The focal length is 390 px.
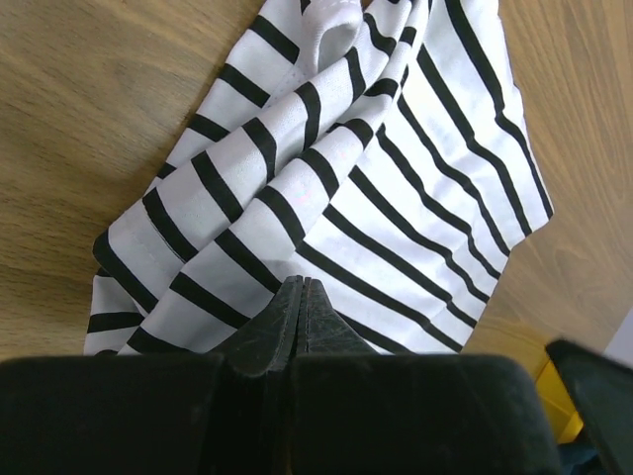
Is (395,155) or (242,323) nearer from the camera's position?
(242,323)

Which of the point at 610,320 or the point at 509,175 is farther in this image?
the point at 610,320

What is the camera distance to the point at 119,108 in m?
0.112

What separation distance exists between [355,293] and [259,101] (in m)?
0.098

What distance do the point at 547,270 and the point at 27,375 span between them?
0.403 meters

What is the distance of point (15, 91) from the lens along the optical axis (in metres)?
0.098

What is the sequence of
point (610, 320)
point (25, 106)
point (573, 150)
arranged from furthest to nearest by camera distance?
point (610, 320) > point (573, 150) > point (25, 106)

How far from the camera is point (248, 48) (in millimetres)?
126

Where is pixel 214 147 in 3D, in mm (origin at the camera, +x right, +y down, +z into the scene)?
(-33, -30, 122)

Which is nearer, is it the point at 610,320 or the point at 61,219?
the point at 61,219

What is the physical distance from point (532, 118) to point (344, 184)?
0.517 feet

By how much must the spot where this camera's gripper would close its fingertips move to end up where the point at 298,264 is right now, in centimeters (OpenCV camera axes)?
(-0.3, -0.7, 1.1)

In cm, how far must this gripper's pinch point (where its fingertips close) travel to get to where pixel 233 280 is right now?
2.9

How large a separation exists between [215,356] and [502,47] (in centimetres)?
19.2

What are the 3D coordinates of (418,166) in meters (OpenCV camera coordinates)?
(0.047, -0.036, 0.183)

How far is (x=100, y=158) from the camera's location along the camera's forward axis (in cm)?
11.5

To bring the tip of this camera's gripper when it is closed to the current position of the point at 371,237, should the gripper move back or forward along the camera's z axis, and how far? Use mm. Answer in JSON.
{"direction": "forward", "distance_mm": 32}

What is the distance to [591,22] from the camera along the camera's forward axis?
241 millimetres

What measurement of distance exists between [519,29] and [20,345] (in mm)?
262

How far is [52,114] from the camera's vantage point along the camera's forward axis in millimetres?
104

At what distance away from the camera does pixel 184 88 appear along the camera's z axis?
0.396 feet

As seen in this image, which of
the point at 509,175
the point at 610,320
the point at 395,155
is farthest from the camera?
the point at 610,320

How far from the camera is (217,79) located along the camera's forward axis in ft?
0.409

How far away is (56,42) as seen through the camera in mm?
99

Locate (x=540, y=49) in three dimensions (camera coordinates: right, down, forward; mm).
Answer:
(127, -111, 220)

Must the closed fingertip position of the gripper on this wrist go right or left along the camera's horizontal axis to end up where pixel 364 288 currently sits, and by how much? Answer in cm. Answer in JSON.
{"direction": "right", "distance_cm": 2.8}

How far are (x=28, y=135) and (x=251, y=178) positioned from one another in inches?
2.40
